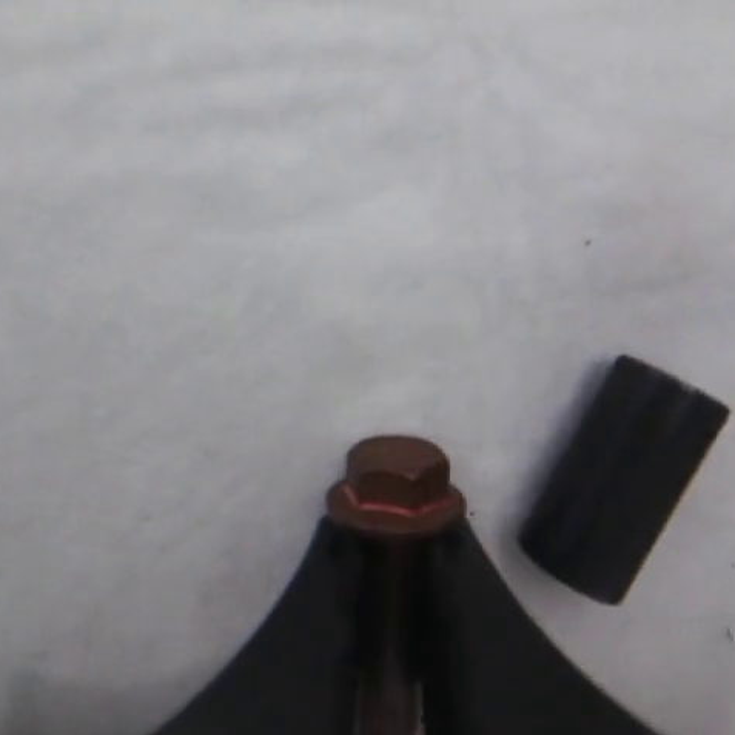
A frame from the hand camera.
How wide must the gripper open to fit around the rust-brown bolt? Roughly is fine. Answer: 2 cm.
How far into the scene is the white cloth, counting from the camera? Roughly is fine. Answer: 11 cm.
What distance separates the loose sleeve from the camera? Roughly is fine. Answer: 11 cm.
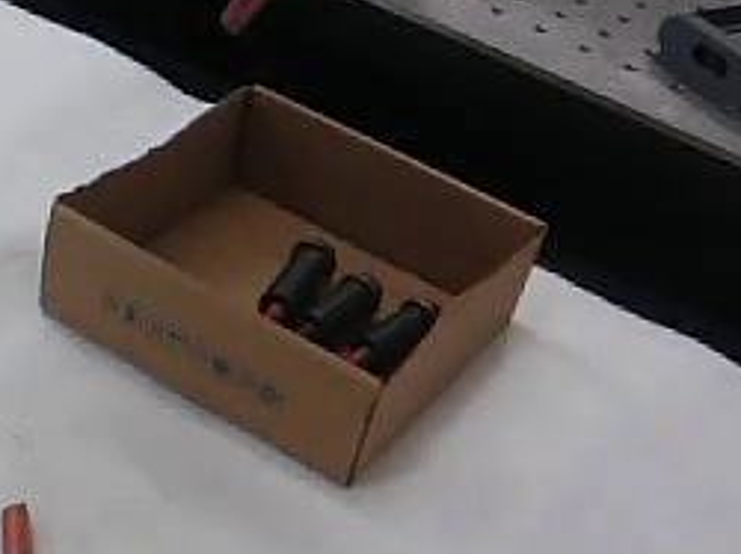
How wide must the gripper open to fit around the cardboard box? Roughly is fine. Answer: 17 cm.
How far into the scene is the cardboard box, counting from the camera? Roughly is fine. Answer: 55 cm.
